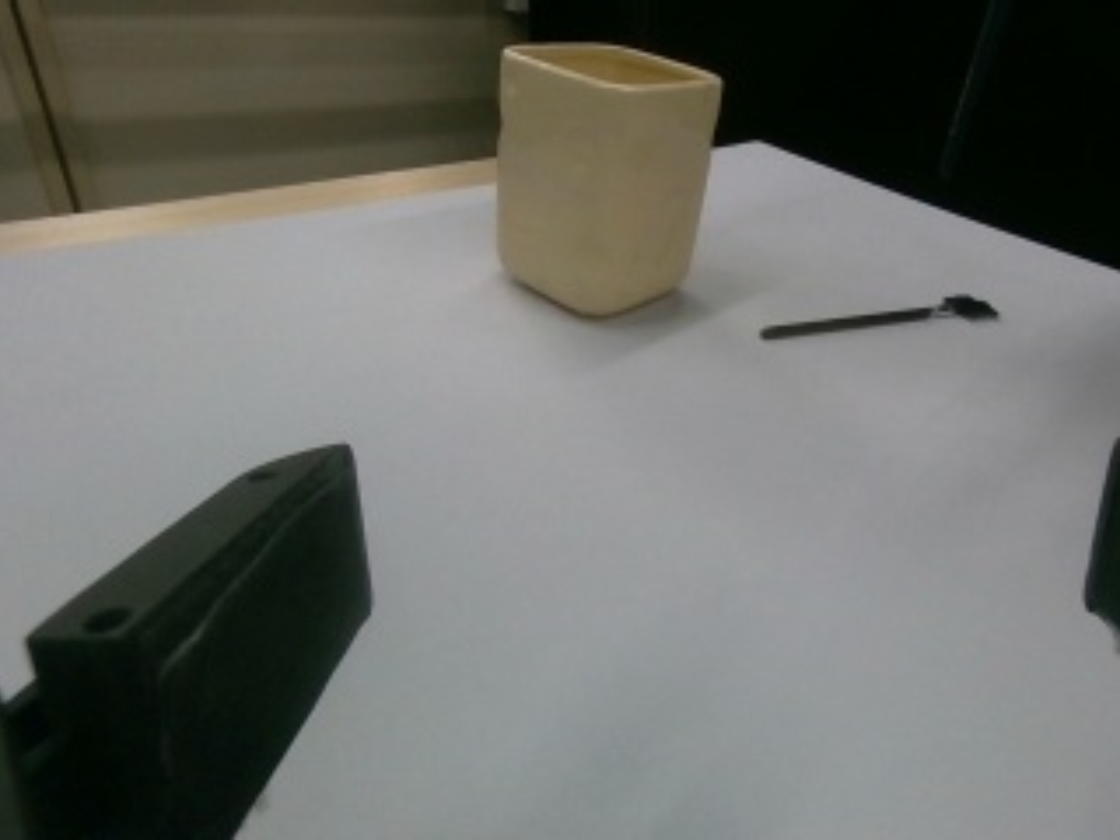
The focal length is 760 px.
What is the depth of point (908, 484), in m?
0.297
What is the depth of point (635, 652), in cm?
21.2
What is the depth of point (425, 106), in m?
1.647
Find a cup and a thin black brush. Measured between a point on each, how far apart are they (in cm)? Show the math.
Cup: at (610, 173), depth ≈ 32.4 cm
Thin black brush: at (869, 320), depth ≈ 40.9 cm
Offset in the image plane ≈ 14.5 cm
Depth offset = 40.9 − 32.4 = 8.5 cm
Straight-line distance = √(offset in the image plane² + depth offset²) = √(14.5² + 8.5²) = 16.8 cm
